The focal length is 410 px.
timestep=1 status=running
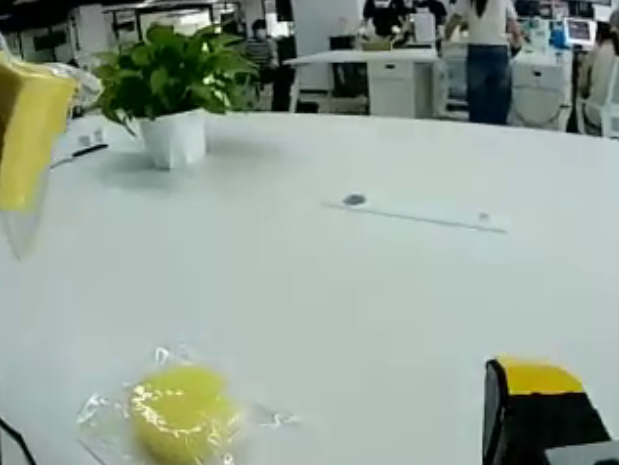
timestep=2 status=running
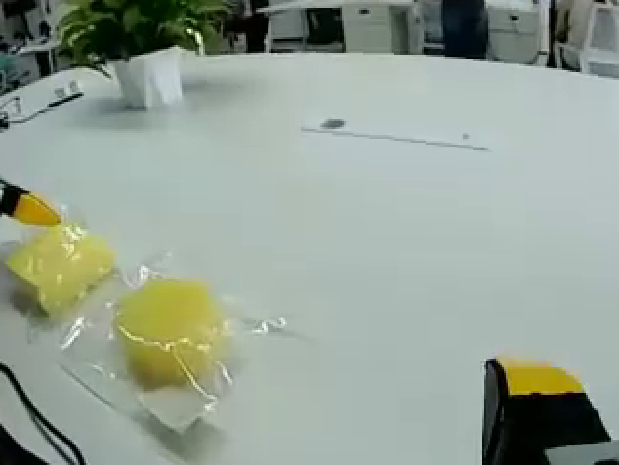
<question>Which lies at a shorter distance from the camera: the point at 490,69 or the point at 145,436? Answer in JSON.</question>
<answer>{"value": "point at 145,436"}</answer>
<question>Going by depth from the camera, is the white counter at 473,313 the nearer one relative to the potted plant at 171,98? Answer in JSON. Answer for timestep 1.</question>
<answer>{"value": true}</answer>
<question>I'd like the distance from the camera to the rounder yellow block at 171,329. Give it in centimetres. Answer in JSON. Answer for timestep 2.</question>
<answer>{"value_cm": 26.2}</answer>
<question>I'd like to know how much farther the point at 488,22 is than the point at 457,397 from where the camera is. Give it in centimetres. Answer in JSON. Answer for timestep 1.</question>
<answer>{"value_cm": 198.1}</answer>
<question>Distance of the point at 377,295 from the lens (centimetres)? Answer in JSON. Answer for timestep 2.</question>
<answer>{"value_cm": 33.6}</answer>
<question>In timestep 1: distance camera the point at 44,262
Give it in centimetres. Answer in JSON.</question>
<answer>{"value_cm": 53.5}</answer>
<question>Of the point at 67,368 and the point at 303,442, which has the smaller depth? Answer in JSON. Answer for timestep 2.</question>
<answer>{"value": "point at 303,442"}</answer>
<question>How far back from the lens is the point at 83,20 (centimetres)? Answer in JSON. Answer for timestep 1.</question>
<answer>{"value_cm": 480.4}</answer>
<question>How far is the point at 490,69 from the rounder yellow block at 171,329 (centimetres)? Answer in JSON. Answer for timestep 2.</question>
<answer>{"value_cm": 96.5}</answer>
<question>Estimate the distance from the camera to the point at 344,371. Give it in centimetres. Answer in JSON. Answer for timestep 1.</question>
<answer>{"value_cm": 35.5}</answer>
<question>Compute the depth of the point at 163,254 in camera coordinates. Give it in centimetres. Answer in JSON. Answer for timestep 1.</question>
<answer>{"value_cm": 55.1}</answer>
